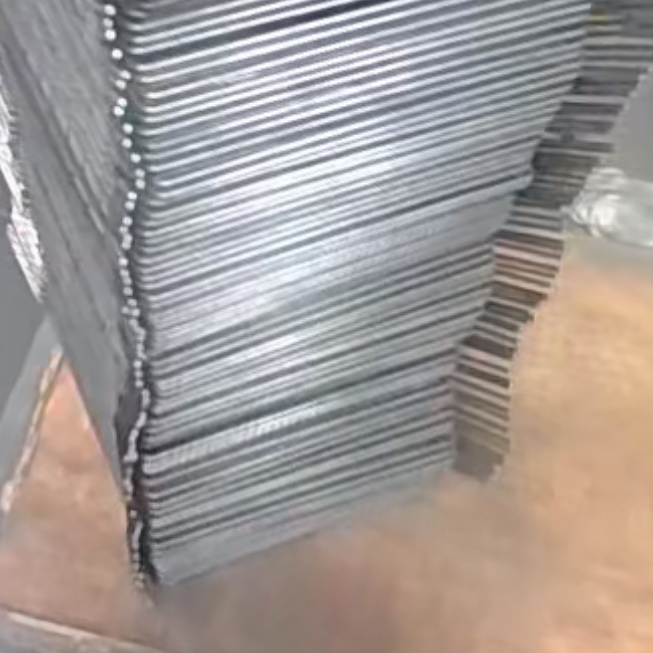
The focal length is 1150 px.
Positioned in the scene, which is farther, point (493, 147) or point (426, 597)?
point (426, 597)

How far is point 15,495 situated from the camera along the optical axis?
0.715 m

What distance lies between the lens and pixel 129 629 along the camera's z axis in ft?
2.225

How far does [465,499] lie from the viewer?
742 mm

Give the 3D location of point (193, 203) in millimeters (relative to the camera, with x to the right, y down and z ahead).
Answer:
(-49, -46, 425)

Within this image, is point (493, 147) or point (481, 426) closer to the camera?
point (493, 147)

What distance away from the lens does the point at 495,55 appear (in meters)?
0.446

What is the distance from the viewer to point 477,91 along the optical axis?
459 mm

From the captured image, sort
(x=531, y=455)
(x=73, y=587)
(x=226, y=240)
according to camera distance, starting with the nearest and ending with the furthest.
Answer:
(x=226, y=240) → (x=73, y=587) → (x=531, y=455)

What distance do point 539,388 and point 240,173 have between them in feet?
1.366

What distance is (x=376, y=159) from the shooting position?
471mm

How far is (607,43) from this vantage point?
450 mm

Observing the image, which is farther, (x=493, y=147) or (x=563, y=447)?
(x=563, y=447)

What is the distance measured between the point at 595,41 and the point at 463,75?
0.052m

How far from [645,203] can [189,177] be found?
556 millimetres

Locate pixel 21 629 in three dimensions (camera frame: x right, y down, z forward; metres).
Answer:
(-0.178, 0.175, 0.682)

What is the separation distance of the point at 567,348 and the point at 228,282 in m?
0.391

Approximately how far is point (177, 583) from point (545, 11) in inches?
15.93

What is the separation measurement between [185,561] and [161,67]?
1.239ft

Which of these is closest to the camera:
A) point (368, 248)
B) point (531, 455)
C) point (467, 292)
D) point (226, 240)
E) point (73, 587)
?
point (226, 240)

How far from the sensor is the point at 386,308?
1.903ft

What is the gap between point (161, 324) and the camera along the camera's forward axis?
0.481 m

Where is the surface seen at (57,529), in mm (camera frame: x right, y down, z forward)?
(-163, 122, 704)
